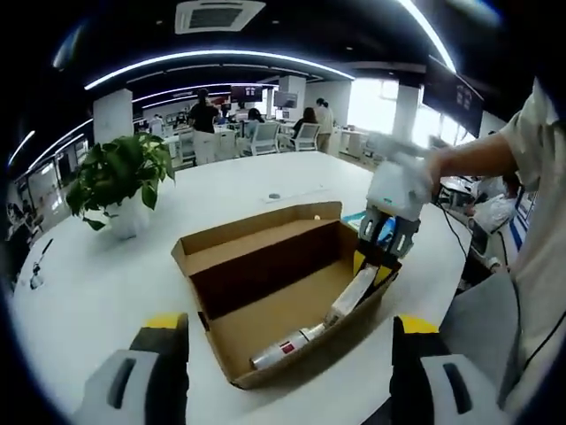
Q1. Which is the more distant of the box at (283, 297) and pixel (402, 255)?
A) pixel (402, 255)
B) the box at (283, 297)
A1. B) the box at (283, 297)

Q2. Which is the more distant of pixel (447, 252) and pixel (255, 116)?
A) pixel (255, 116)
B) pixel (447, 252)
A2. A) pixel (255, 116)

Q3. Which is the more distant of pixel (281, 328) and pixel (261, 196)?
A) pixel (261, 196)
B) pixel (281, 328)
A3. A) pixel (261, 196)

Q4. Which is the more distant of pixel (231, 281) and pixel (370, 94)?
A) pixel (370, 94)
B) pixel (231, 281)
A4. A) pixel (370, 94)

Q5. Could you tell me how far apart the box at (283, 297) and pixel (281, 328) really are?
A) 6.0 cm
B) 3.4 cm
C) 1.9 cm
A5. A) 6.0 cm

